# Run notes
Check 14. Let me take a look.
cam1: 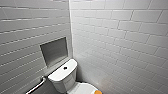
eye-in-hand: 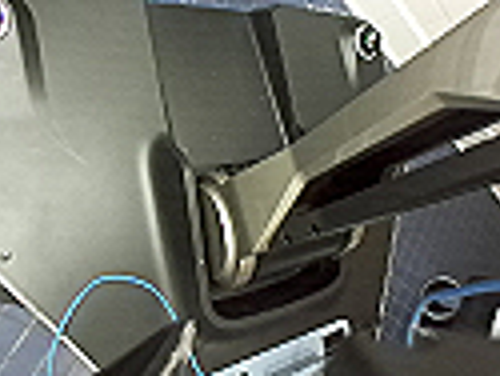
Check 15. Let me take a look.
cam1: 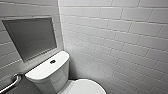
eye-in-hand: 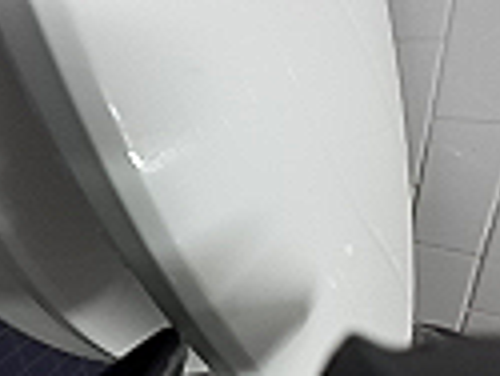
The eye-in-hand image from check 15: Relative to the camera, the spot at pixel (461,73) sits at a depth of 41.2cm.
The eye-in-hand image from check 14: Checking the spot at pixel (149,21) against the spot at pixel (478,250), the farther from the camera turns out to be the spot at pixel (478,250).
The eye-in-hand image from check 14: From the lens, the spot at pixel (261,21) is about 55.4cm away.
